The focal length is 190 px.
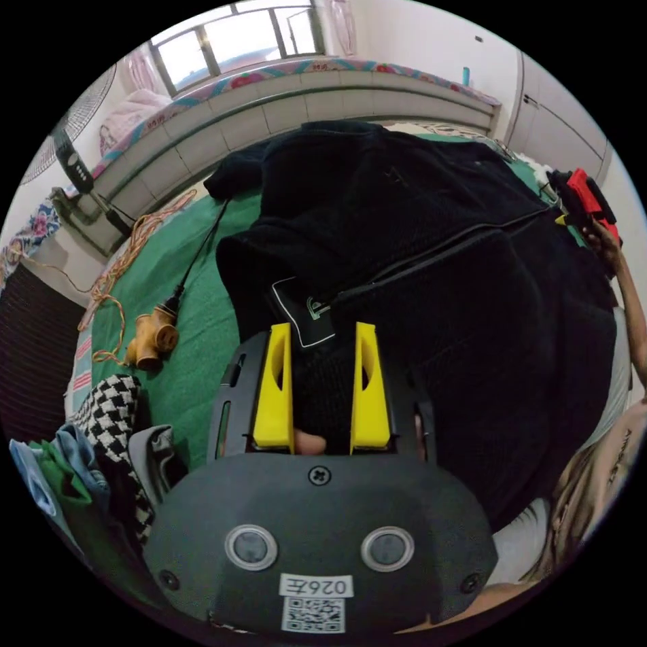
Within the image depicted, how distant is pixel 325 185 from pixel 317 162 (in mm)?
46

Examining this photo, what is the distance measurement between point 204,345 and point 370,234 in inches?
10.11

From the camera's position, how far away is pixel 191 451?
17.6 cm

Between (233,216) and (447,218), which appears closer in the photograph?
(447,218)

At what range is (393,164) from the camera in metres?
0.239

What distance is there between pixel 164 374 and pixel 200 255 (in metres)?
0.214

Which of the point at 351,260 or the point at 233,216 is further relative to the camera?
the point at 233,216

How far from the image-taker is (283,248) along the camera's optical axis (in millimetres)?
201

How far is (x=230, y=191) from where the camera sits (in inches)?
12.61

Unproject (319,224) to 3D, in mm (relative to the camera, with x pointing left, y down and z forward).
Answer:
(5, -122, 218)

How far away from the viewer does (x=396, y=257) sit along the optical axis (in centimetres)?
20.1

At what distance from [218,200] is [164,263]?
178mm

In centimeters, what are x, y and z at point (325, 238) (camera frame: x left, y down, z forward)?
(-0.2, -9.9, 21.0)

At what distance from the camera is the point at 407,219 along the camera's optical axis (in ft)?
0.709

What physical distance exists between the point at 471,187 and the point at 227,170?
482 mm

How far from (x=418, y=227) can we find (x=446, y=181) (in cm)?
15.8

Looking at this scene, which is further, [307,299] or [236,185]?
[236,185]

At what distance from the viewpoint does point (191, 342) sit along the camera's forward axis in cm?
23.4

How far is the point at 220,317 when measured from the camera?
238mm

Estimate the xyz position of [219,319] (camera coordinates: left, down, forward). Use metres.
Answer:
(0.141, -0.006, 0.237)

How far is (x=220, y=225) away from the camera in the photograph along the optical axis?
0.310m
